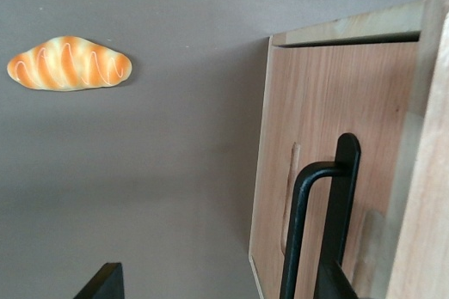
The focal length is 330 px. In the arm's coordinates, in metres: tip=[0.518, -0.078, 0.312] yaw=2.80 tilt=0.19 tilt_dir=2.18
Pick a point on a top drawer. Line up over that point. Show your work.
Top drawer: pixel (372, 131)
Going straight down, the gripper lands at: (198, 121)
Offset right in the image ≈ 0.096 m
Offset up in the image ≈ 0.048 m, ignoring height (the point only appears below the landing spot because of the viewpoint)
Image right, in the arm's axes = (cos(yaw), sin(yaw)) = (cos(2.80), sin(2.80)) = (-0.942, 0.335)
Image up, in the arm's axes = (-sin(yaw), cos(yaw)) = (-0.335, -0.942)
Move = offset right · image right + offset up · image up = 0.096 · (-0.942, 0.335) + 0.048 · (-0.335, -0.942) = (-0.107, -0.013) m
Target = tip + move = (0.518, -0.078) + (-0.107, -0.013) = (0.411, -0.091) m
Length of the move = √((-0.107)² + (-0.013)²) = 0.108 m
Lined up to begin with (within 0.02 m)? 0.108 ≥ 0.02, so no
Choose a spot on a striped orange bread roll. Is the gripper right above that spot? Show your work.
Striped orange bread roll: pixel (68, 64)
Going straight down, the gripper lands at: (198, 121)
Offset right in the image ≈ -0.146 m
Offset up in the image ≈ 0.081 m
Image right, in the arm's axes = (cos(yaw), sin(yaw)) = (cos(2.80), sin(2.80)) = (-0.942, 0.335)
Image up, in the arm's axes = (-sin(yaw), cos(yaw)) = (-0.335, -0.942)
Move = offset right · image right + offset up · image up = -0.146 · (-0.942, 0.335) + 0.081 · (-0.335, -0.942) = (0.110, -0.125) m
Target = tip + move = (0.518, -0.078) + (0.110, -0.125) = (0.628, -0.203) m
Length of the move = √(0.110² + (-0.125)²) = 0.167 m
Lined up (within 0.02 m)? 0.167 ≥ 0.02, so no
